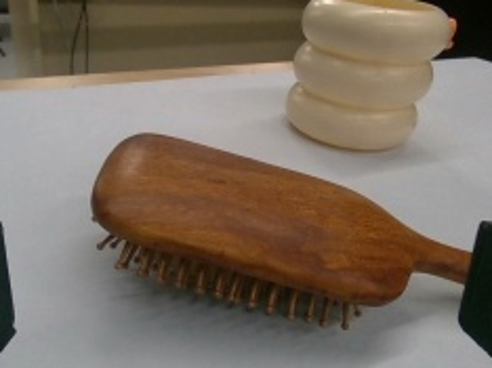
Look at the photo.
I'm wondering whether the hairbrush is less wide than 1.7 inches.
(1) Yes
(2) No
(2)

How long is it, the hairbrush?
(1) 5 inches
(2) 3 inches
(1)

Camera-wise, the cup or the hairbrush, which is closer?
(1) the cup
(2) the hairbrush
(2)

